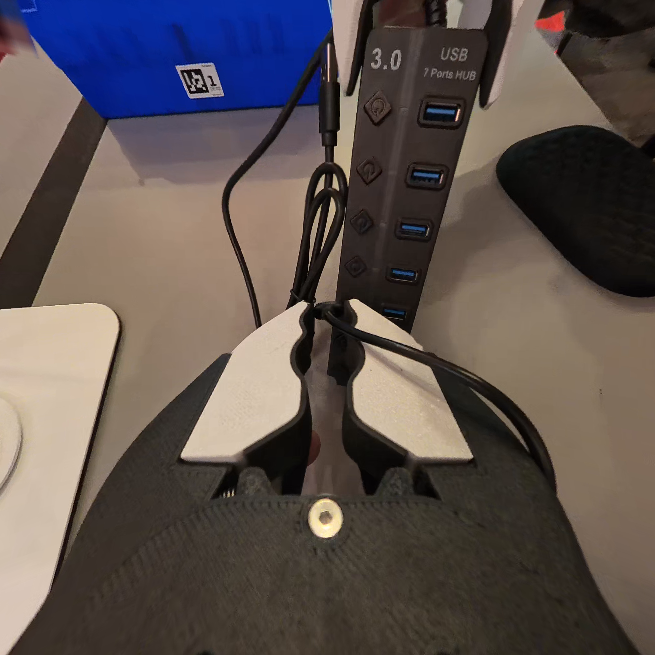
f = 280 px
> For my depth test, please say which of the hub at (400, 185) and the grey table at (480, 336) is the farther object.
The grey table
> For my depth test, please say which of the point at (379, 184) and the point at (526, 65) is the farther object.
The point at (526, 65)
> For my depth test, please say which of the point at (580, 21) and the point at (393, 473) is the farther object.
The point at (580, 21)
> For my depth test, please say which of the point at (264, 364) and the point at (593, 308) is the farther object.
The point at (593, 308)
